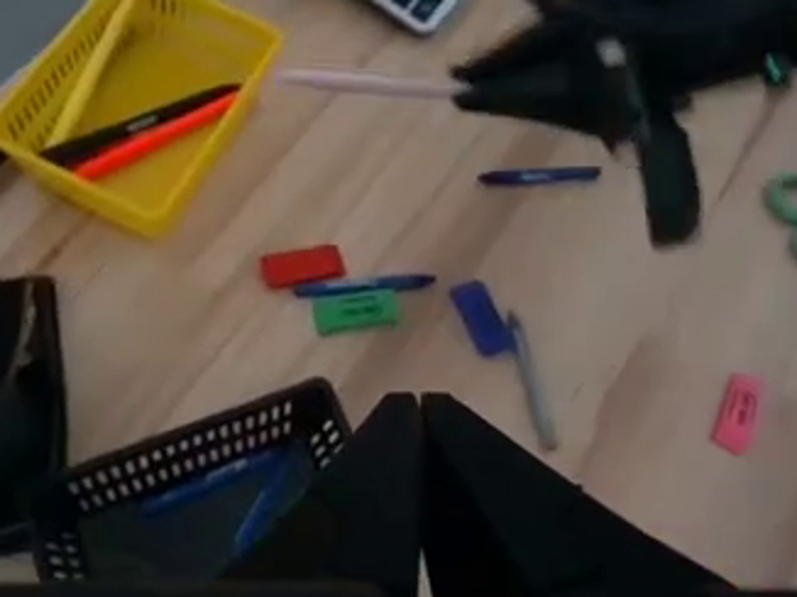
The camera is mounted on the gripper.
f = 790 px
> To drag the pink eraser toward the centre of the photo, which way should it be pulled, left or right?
left
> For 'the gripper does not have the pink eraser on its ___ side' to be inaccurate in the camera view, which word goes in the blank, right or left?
right
